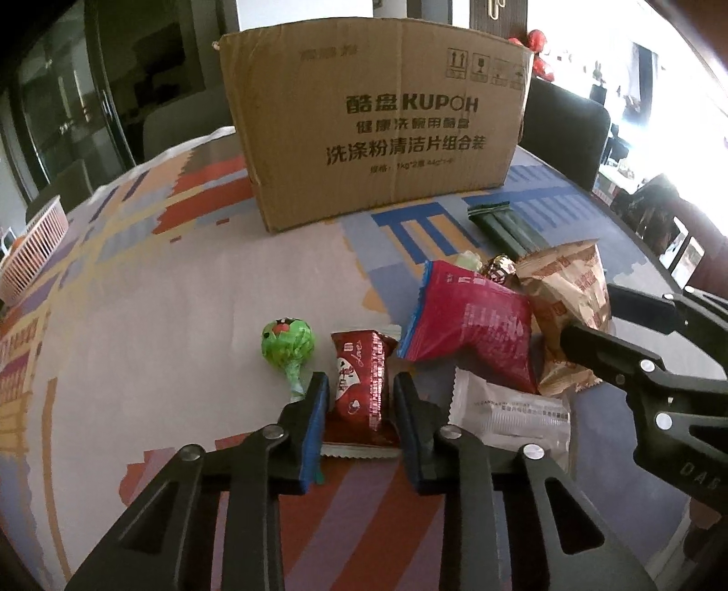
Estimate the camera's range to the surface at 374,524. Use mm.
It's 90 mm away.
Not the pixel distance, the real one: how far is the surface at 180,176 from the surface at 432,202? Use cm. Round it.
~35 cm
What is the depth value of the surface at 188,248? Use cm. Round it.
Close to 20 cm.
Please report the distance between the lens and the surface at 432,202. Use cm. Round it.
Depth: 22 cm.
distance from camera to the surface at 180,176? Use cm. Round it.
Depth: 31 cm.
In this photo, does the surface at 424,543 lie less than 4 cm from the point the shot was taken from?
No.
